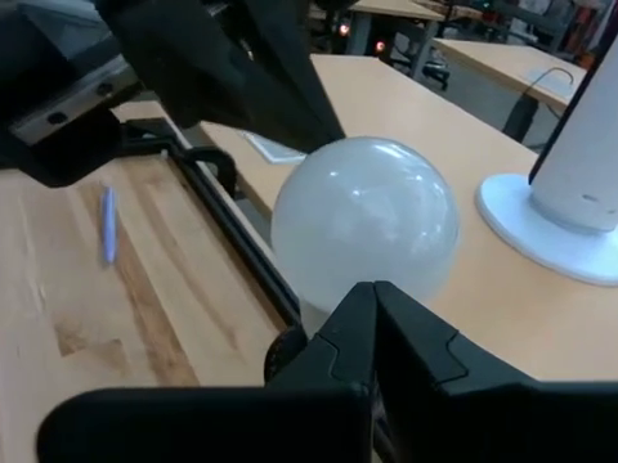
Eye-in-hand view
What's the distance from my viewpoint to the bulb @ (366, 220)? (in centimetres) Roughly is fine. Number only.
12
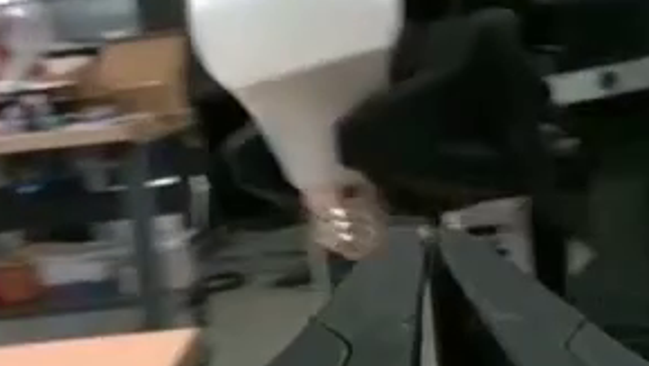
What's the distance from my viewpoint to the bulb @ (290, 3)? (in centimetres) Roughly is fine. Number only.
18
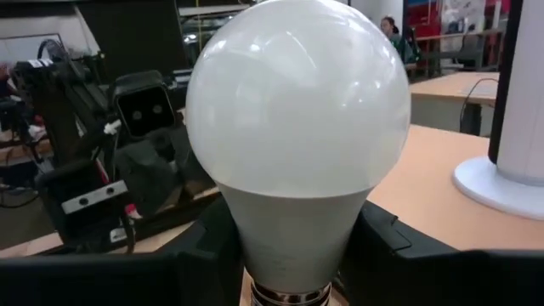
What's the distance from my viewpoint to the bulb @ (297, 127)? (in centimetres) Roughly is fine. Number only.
6
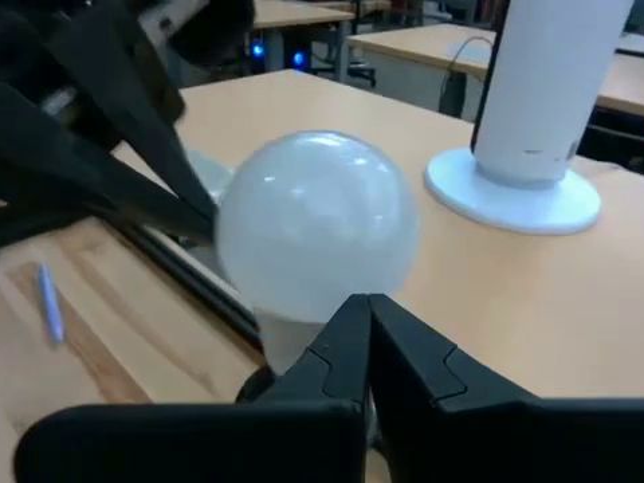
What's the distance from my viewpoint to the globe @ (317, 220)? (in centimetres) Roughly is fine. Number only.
14
